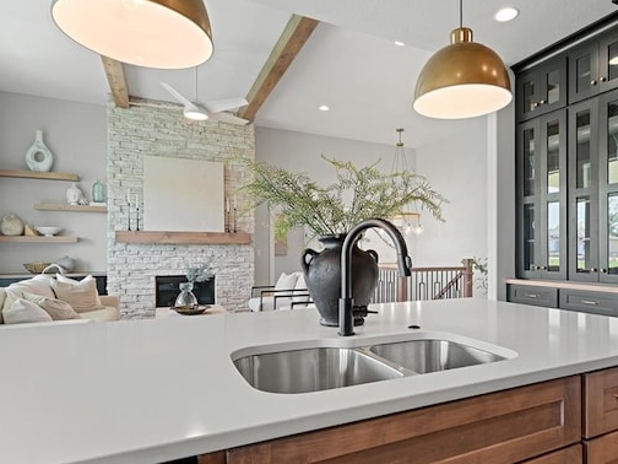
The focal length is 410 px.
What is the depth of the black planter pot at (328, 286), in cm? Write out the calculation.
Edges: (336, 234), (336, 326)
Physical size ≈ 32.8 cm
Apparent size = 326 − 234 = 92 px
Depth = focal length × physical size / apparent size = 410 × 32.8 / 92 = 146.2 cm
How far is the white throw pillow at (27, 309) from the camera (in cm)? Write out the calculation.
Edges: (2, 319), (51, 316)
Physical size ≈ 37.8 cm
Apparent size = √((51 − 2)² + (319 − 316)²) = 49 px
Depth = focal length × physical size / apparent size = 410 × 37.8 / 49 = 316.3 cm
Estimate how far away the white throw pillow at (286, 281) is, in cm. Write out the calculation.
Edges: (274, 289), (301, 273)
Physical size ≈ 43.3 cm
Apparent size = √((301 − 274)² + (289 − 273)²) = 31 px
Depth = focal length × physical size / apparent size = 410 × 43.3 / 31 = 572.7 cm
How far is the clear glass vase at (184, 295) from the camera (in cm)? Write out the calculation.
Edges: (186, 282), (186, 308)
Physical size ≈ 27.8 cm
Apparent size = 308 − 282 = 26 px
Depth = focal length × physical size / apparent size = 410 × 27.8 / 26 = 438.4 cm
